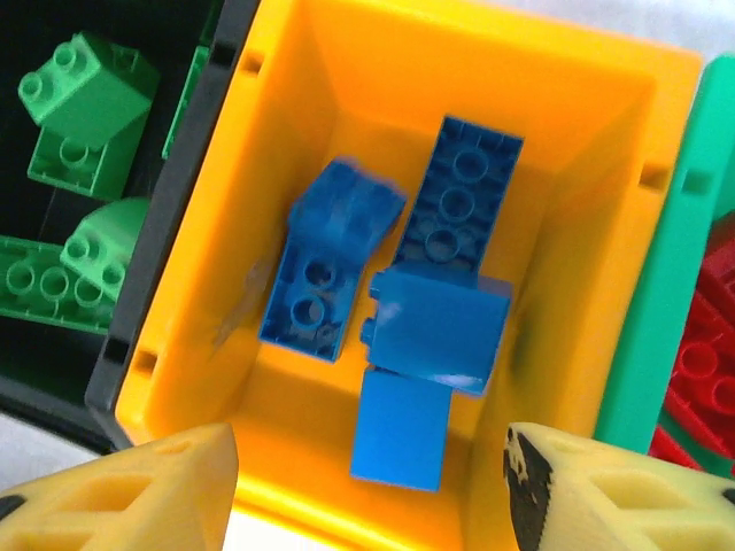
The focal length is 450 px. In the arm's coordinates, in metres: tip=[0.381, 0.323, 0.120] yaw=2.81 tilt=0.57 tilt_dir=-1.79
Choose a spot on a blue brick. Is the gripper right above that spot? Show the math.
Blue brick: pixel (404, 412)
Where the gripper would land: (382, 397)
Offset right in the image ≈ 0.007 m
Offset up in the image ≈ -0.006 m
Image right, in the arm's axes = (cos(yaw), sin(yaw)) = (cos(2.81), sin(2.81)) = (-0.946, 0.326)
Image up, in the arm's axes = (-sin(yaw), cos(yaw)) = (-0.326, -0.946)
Move = offset right × image right + offset up × image up = 0.007 × (-0.946, 0.326) + (-0.006) × (-0.326, -0.946) = (-0.005, 0.008) m
New position = tip + move = (0.381, 0.323) + (-0.005, 0.008) = (0.376, 0.331) m
Distance to move = √((-0.005)² + 0.008²) = 0.009 m
Lined up (within 0.02 m)? 0.009 < 0.02, so yes
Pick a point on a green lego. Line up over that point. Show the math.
Green lego: pixel (39, 292)
Where the gripper would land: (382, 397)
Offset right in the image ≈ -0.147 m
Offset up in the image ≈ 0.040 m
Image right, in the arm's axes = (cos(yaw), sin(yaw)) = (cos(2.81), sin(2.81)) = (-0.946, 0.326)
Image up, in the arm's axes = (-sin(yaw), cos(yaw)) = (-0.326, -0.946)
Move = offset right × image right + offset up × image up = -0.147 × (-0.946, 0.326) + 0.040 × (-0.326, -0.946) = (0.126, -0.086) m
New position = tip + move = (0.381, 0.323) + (0.126, -0.086) = (0.507, 0.237) m
Distance to move = √(0.126² + (-0.086)²) = 0.153 m
Lined up to begin with (within 0.02 m)? 0.153 ≥ 0.02, so no
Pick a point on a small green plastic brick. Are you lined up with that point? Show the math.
Small green plastic brick: pixel (95, 86)
Where the gripper would land: (382, 397)
Offset right in the image ≈ -0.101 m
Offset up in the image ≈ 0.112 m
Image right, in the arm's axes = (cos(yaw), sin(yaw)) = (cos(2.81), sin(2.81)) = (-0.946, 0.326)
Image up, in the arm's axes = (-sin(yaw), cos(yaw)) = (-0.326, -0.946)
Move = offset right × image right + offset up × image up = -0.101 × (-0.946, 0.326) + 0.112 × (-0.326, -0.946) = (0.059, -0.139) m
New position = tip + move = (0.381, 0.323) + (0.059, -0.139) = (0.440, 0.184) m
Distance to move = √(0.059² + (-0.139)²) = 0.151 m
Lined up (within 0.02 m)? 0.151 ≥ 0.02, so no
